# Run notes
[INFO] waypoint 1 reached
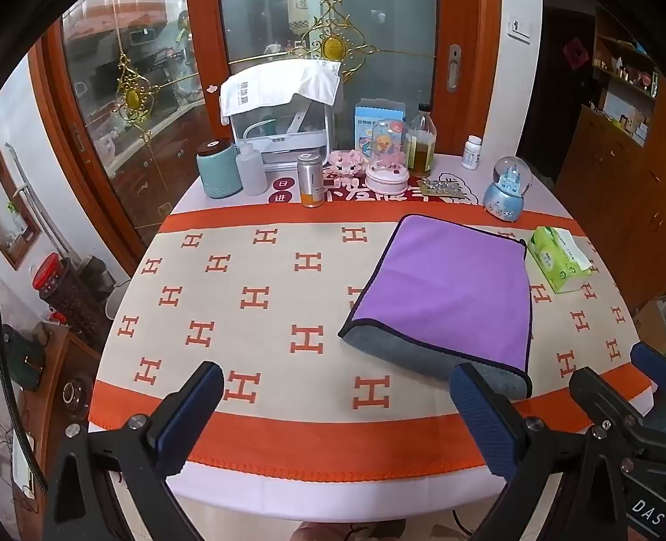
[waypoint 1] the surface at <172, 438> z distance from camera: 60 millimeters
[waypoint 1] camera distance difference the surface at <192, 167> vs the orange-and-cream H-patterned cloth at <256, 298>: 479 millimeters
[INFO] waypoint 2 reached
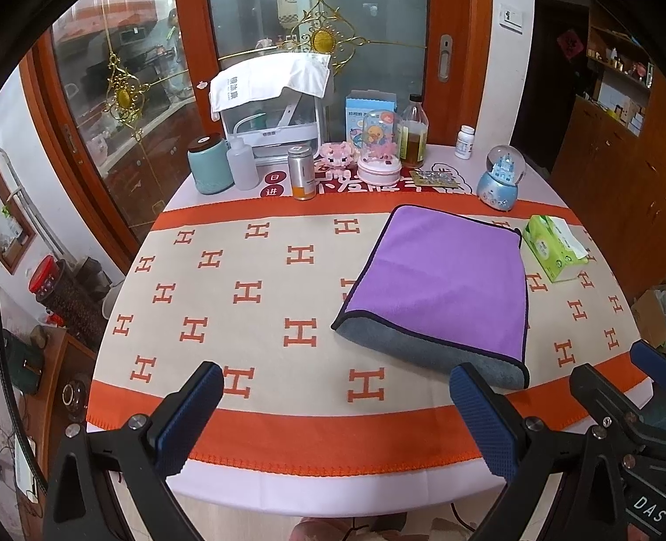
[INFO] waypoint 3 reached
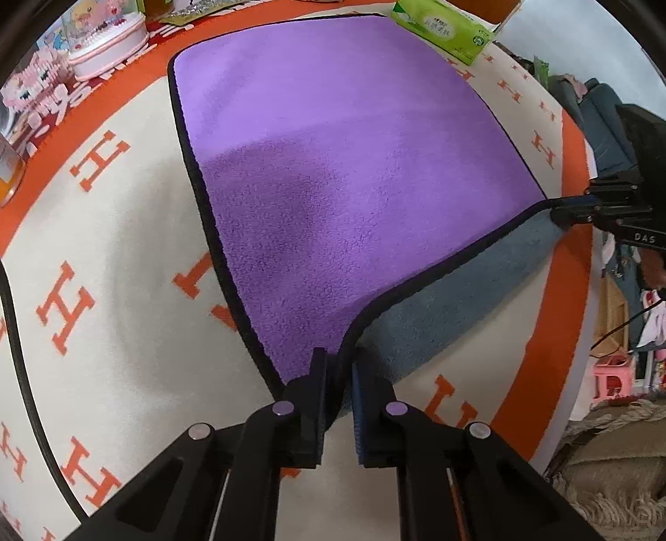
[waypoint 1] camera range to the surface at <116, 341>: 372 millimeters
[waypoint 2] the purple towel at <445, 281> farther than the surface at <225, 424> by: 126 millimeters
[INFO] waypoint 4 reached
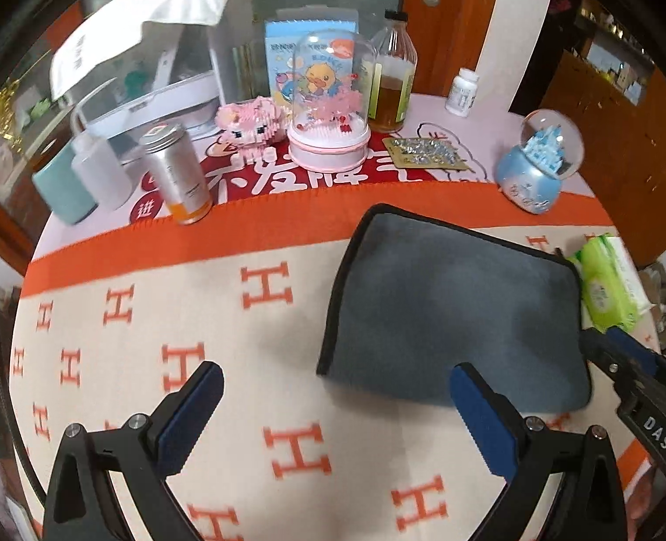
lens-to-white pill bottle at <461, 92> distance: 396 millimeters
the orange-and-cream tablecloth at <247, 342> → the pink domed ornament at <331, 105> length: 275 millimeters
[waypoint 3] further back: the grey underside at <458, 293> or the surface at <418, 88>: the surface at <418, 88>
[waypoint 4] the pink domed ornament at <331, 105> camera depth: 280 millimeters
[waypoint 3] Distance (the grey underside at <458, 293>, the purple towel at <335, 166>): 105 millimeters
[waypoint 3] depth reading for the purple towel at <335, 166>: 155 millimeters
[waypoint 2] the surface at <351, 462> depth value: 259 millimeters
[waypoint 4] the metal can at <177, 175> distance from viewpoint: 228 millimeters
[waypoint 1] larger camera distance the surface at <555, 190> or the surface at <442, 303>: the surface at <555, 190>
